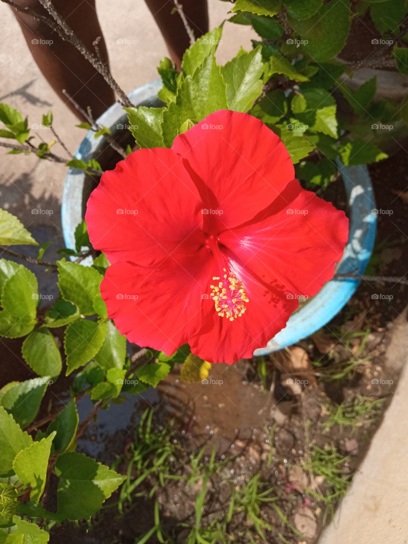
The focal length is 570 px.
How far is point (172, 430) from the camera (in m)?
0.57
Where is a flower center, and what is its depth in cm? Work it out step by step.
Location: (229, 296)
Edge pixels: (223, 268), (234, 318)
Size in pixels = √((234 − 223)² + (318 − 268)²) = 51 px
Actual size ≈ 2.8 cm
Depth = focal length × actual size ÷ size in pixels = 570 × 2.8 ÷ 51 = 31.3 cm
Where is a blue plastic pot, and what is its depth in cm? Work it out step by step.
Location: (329, 290)
Edge pixels: (77, 153), (361, 273)
Size in pixels = √((361 − 77)² + (273 − 153)²) = 308 px
Actual size ≈ 26.6 cm
Depth = focal length × actual size ÷ size in pixels = 570 × 26.6 ÷ 308 = 49.2 cm
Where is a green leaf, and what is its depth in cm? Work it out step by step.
Location: (196, 99)
Edge pixels: (163, 138), (219, 69)
Size in pixels = √((219 − 163)² + (138 − 69)²) = 89 px
Actual size ≈ 4.8 cm
Depth = focal length × actual size ÷ size in pixels = 570 × 4.8 ÷ 89 = 30.7 cm
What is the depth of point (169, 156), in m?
0.28
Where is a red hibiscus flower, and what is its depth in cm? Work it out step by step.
Location: (211, 239)
Edge pixels: (100, 291), (312, 193)
Size in pixels = √((312 − 100)² + (291 − 193)²) = 234 px
Actual size ≈ 12.3 cm
Depth = focal length × actual size ÷ size in pixels = 570 × 12.3 ÷ 234 = 30.0 cm
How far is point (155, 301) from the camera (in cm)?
30.5
